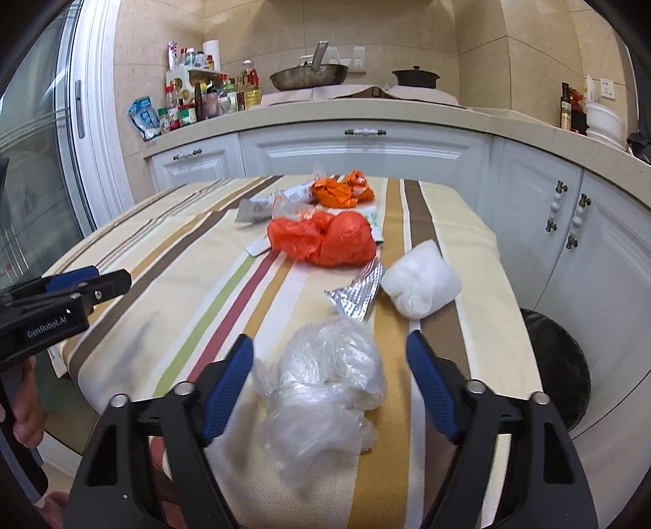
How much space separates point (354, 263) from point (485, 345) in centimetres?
12.3

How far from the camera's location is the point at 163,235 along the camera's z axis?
1.031 ft

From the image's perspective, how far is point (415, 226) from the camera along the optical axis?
27.6cm

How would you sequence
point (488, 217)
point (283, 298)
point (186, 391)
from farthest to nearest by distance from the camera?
point (488, 217) → point (283, 298) → point (186, 391)

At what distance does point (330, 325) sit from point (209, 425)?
0.076 meters

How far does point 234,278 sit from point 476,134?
78.2cm

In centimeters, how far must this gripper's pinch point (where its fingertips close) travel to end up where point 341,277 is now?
8.4

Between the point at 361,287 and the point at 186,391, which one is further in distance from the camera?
the point at 361,287

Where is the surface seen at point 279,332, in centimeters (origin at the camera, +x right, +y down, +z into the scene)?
(-3.3, 3.9, 16.1)

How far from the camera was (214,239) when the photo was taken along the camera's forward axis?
0.929 ft

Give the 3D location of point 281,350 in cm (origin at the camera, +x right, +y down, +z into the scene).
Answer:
(-2.9, 4.7, 14.9)

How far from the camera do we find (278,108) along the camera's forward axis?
0.594 m

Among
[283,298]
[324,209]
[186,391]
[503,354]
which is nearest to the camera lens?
[186,391]

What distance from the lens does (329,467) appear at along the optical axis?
89 mm

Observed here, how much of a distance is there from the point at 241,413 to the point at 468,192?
33.47 inches

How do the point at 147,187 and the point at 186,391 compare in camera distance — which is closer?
the point at 186,391

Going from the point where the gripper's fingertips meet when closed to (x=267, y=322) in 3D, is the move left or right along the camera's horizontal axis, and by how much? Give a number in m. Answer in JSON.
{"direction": "left", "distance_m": 0.044}

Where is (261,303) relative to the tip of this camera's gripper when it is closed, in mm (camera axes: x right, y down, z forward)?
(-52, -14, 56)

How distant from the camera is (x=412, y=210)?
0.319m

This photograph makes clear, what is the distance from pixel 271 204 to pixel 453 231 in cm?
22.2

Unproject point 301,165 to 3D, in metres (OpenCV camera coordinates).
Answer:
(-0.083, -0.331, 0.713)

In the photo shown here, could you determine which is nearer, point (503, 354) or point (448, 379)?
point (448, 379)

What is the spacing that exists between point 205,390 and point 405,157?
0.760 m

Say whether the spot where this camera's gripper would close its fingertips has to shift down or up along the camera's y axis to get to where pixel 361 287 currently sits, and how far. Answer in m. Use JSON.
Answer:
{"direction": "up", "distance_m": 0.027}

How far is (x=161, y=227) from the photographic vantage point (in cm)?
34.4

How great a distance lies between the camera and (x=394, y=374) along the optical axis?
0.130m

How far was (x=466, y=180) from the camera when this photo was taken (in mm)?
682
